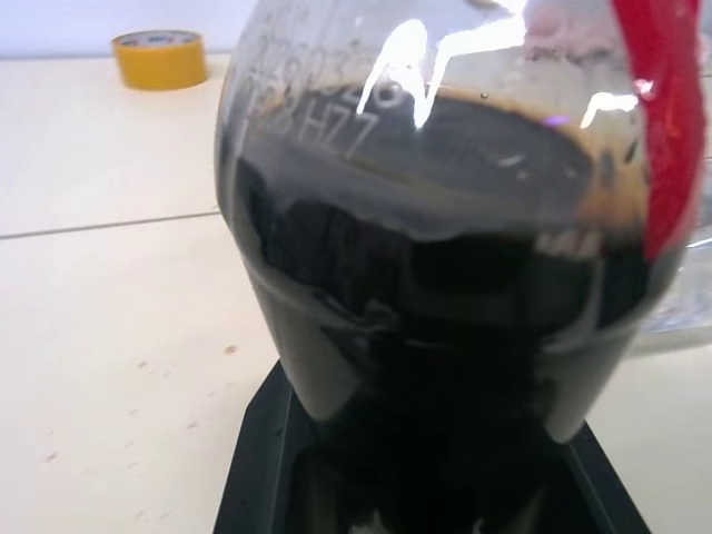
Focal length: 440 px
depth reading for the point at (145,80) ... 0.415 m
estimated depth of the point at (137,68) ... 0.408 m
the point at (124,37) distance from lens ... 0.431 m
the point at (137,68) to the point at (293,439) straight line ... 0.451 m
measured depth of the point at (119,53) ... 0.408 m
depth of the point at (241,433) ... 0.079 m
